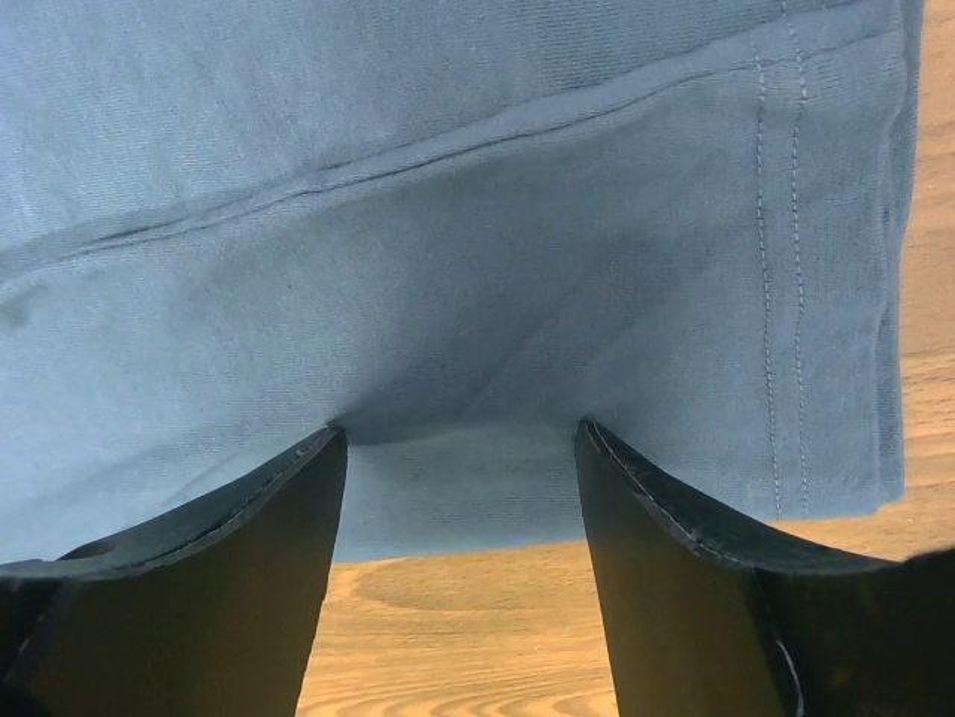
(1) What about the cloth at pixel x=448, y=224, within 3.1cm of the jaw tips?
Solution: No
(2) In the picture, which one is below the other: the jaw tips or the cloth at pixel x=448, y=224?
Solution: The jaw tips
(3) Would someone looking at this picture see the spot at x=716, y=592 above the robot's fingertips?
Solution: No
